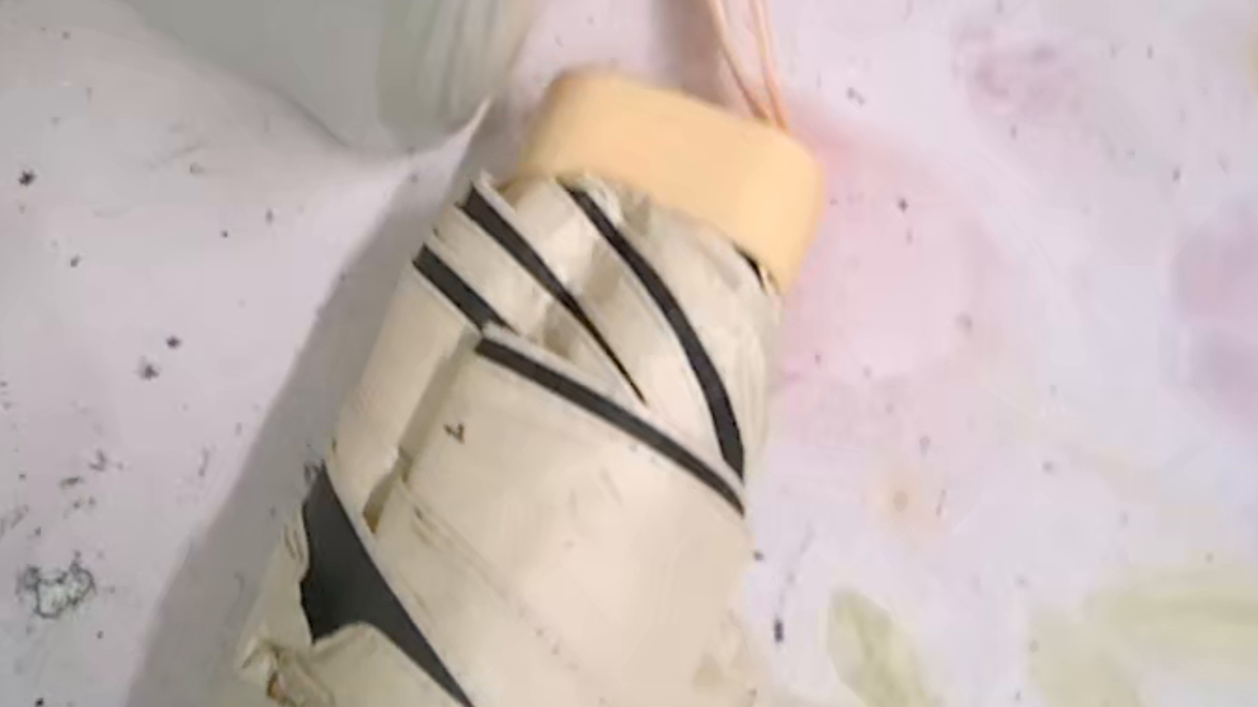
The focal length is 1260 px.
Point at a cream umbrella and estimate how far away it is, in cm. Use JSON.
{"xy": [512, 564], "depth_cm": 18.3}
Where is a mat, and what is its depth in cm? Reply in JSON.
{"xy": [1132, 337], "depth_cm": 24.6}
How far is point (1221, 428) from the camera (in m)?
0.243
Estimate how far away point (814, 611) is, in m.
0.229
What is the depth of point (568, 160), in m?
0.219
